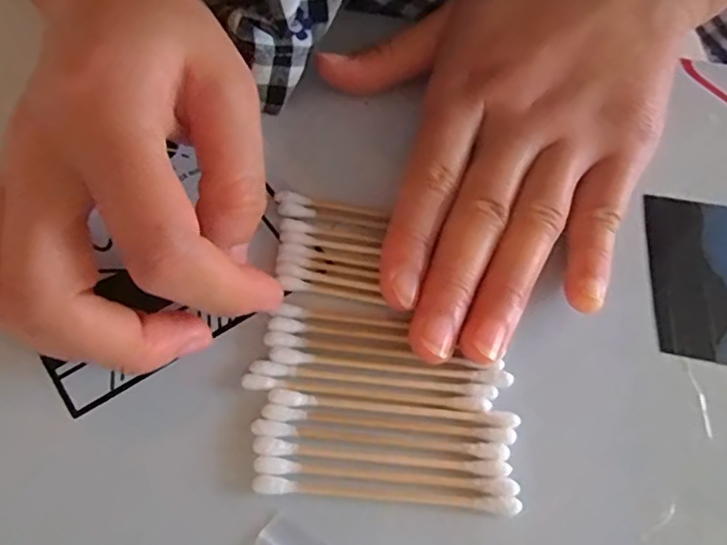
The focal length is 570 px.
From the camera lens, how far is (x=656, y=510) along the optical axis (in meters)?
0.167

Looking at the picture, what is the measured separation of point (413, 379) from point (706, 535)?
3.46 inches

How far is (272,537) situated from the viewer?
0.147 m

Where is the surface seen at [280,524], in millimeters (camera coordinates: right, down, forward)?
(-22, 67, 149)

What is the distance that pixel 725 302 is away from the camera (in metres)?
0.202

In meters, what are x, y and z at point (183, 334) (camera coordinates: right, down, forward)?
(-0.049, 0.017, 0.150)

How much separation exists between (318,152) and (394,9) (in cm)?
8.0

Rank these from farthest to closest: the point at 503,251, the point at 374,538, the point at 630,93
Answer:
the point at 630,93 > the point at 503,251 > the point at 374,538

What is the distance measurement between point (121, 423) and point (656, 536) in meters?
0.150

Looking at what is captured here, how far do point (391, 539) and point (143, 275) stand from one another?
94mm

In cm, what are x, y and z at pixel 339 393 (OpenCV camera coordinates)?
(-0.7, 3.5, 16.6)

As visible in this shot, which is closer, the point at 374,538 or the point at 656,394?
the point at 374,538

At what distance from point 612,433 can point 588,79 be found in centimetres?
11.3

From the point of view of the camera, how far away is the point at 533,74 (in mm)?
198

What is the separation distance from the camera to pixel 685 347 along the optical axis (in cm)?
19.2

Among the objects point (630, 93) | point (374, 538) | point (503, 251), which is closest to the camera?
point (374, 538)

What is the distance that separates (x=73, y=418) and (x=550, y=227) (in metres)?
0.154

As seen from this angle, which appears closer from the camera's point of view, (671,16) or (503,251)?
(503,251)

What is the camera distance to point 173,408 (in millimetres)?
160

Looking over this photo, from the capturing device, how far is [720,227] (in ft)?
0.704

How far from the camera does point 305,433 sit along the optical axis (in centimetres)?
15.9

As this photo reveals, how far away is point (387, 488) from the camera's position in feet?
0.512
